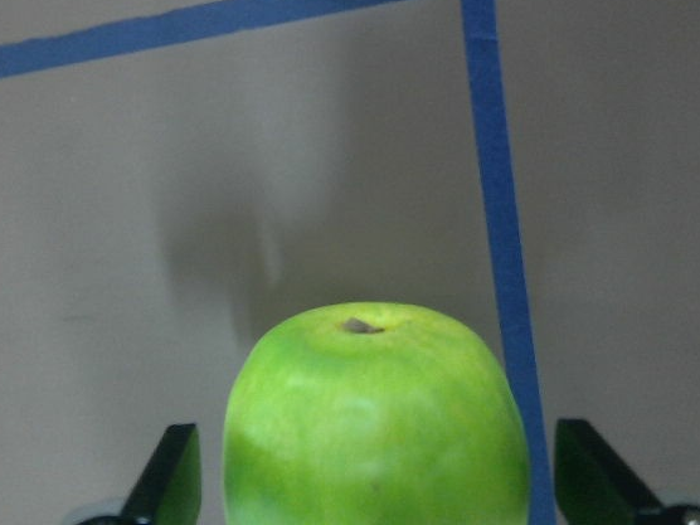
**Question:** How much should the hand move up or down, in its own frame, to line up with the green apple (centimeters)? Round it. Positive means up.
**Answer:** +1

